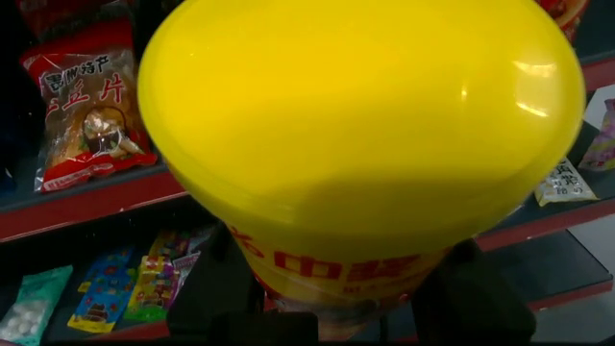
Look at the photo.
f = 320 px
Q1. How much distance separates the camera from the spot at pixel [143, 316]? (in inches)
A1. 28.2

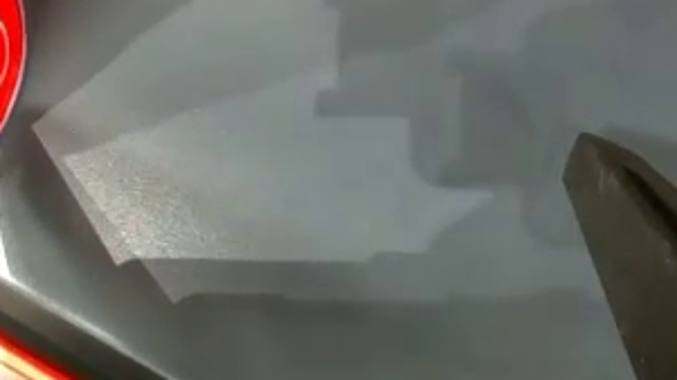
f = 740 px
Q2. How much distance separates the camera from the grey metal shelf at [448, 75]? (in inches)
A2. 5.5

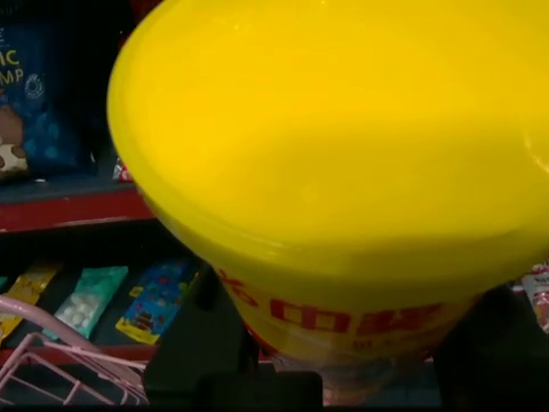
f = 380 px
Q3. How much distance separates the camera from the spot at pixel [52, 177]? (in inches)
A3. 24.6

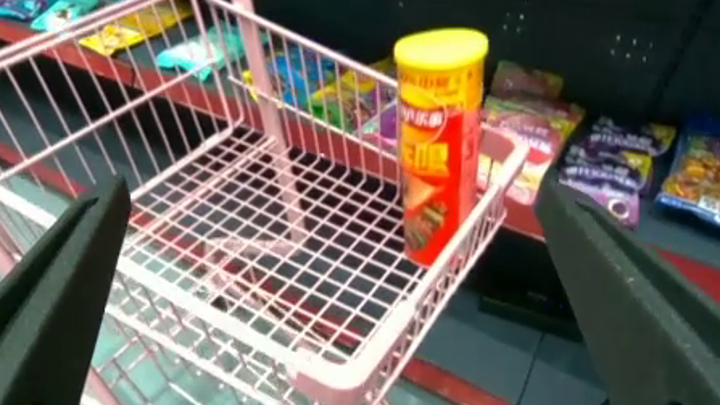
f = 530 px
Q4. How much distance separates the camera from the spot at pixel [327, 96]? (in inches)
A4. 34.7

